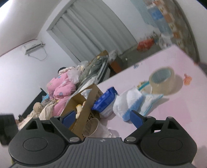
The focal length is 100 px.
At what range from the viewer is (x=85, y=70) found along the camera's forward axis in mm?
1065

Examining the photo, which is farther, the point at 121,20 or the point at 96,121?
the point at 121,20

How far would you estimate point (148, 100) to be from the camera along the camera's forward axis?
0.276 meters

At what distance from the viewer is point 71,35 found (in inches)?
108.34

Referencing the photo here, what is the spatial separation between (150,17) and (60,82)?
2031 mm

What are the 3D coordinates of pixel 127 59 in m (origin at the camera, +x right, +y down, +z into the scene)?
(0.570, -0.670, 2.152)

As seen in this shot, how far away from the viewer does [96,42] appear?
9.143 ft

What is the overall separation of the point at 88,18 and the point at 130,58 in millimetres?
1802

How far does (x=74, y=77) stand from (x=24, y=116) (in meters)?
1.760

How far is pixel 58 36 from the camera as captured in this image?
9.091 ft

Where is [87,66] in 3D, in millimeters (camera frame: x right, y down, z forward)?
(-188, -260, 1137)

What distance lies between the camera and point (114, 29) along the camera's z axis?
243.6 centimetres

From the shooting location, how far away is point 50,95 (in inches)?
44.77

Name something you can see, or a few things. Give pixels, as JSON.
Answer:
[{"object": "tape roll", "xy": [163, 79]}]

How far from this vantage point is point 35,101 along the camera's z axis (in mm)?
1957

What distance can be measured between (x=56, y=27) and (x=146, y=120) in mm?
3686

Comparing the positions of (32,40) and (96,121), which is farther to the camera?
(32,40)

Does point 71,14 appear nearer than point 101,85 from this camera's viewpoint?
No
